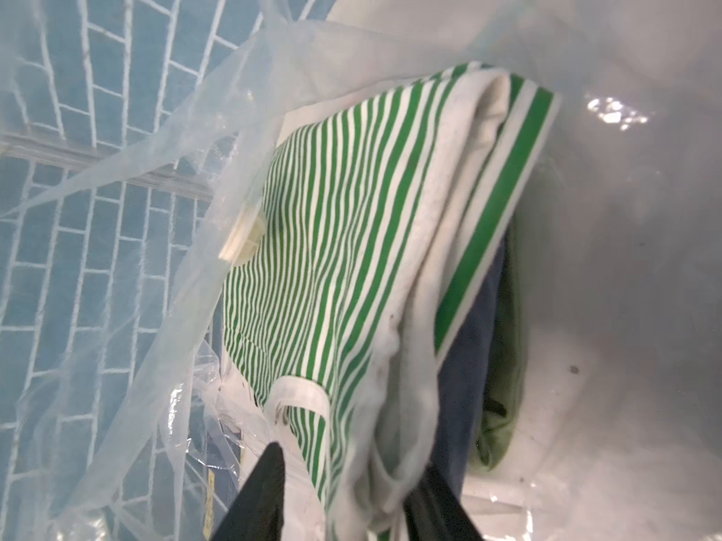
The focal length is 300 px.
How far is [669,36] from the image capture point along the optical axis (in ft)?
0.38

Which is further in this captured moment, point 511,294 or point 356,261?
point 511,294

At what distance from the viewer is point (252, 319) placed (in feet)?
0.78

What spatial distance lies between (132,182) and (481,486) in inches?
26.42

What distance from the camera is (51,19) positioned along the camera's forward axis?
0.31 meters

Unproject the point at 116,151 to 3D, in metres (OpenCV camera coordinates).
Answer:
(-0.434, -0.197, 0.511)

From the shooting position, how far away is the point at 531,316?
13.4 centimetres

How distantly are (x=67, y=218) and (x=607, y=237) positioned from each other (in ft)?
2.22

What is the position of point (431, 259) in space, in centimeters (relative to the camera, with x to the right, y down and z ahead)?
(2.0, -0.3, 8.9)

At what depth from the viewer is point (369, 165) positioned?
0.12 meters

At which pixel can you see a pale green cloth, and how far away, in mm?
(503, 374), 135 mm

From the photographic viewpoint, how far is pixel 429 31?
0.661ft

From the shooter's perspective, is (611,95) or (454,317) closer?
(454,317)

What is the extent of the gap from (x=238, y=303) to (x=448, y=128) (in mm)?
230

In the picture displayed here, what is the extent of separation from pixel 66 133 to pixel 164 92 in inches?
8.01

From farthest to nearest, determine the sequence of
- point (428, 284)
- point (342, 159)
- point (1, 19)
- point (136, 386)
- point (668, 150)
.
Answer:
point (136, 386), point (1, 19), point (342, 159), point (668, 150), point (428, 284)

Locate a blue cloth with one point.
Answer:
(470, 350)

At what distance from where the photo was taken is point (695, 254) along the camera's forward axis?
0.10m

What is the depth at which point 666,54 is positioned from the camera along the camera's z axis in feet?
0.37
